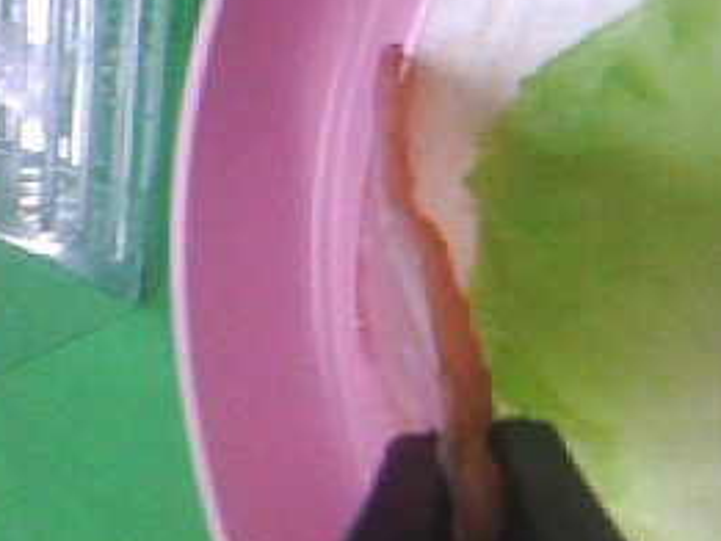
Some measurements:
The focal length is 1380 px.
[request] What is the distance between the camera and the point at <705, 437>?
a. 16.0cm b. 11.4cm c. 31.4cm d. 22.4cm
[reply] a
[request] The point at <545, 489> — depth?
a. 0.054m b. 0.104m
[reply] b
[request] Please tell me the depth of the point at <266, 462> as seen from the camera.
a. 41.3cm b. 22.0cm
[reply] b
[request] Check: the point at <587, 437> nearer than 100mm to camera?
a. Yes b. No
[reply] b
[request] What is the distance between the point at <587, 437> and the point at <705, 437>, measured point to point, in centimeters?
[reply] 1.7cm
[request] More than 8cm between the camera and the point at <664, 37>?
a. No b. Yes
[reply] b
